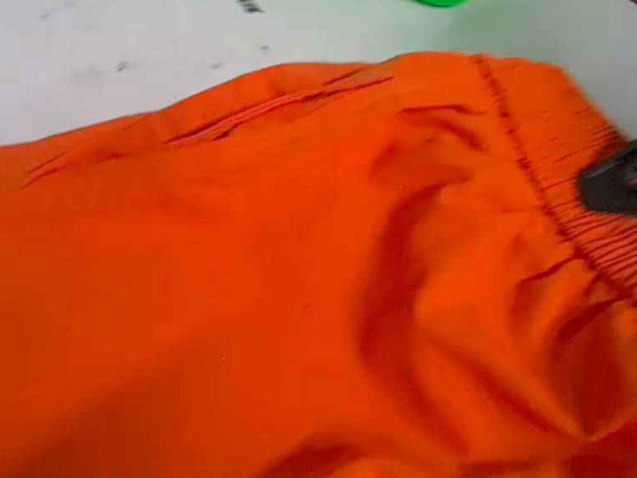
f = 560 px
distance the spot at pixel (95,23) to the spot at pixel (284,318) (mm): 201
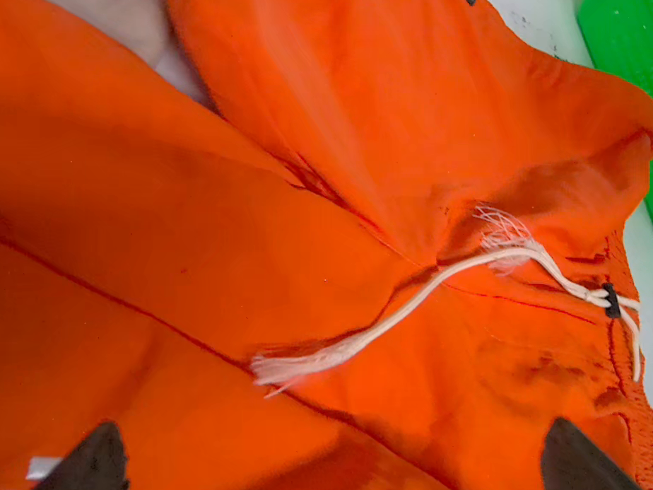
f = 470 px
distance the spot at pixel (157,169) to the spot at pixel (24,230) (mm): 51
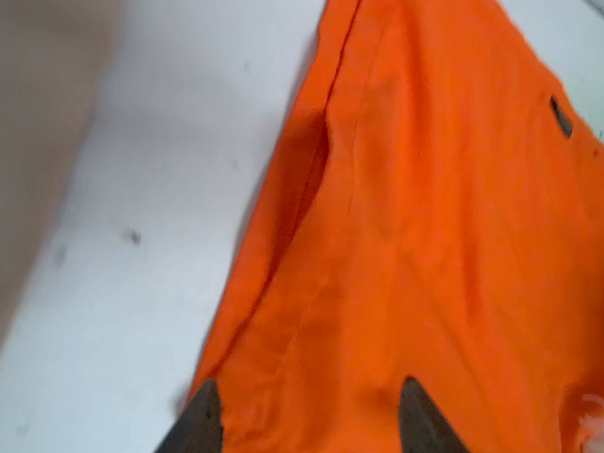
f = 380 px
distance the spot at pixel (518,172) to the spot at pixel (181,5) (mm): 247
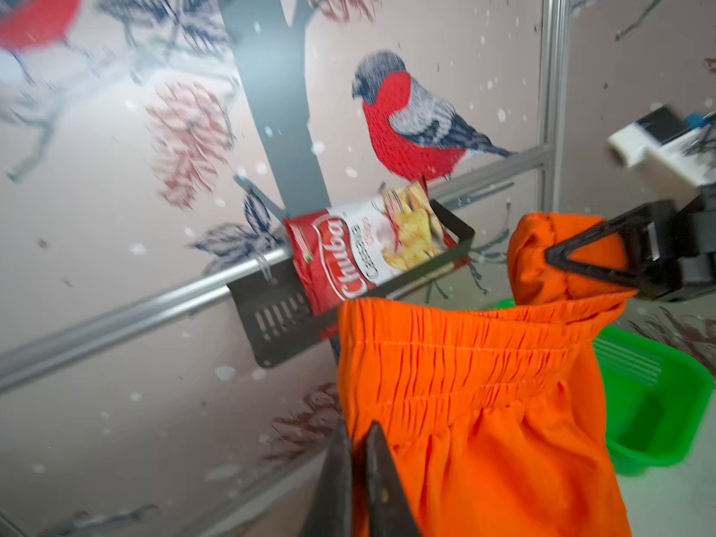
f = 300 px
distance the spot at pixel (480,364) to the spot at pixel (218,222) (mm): 456
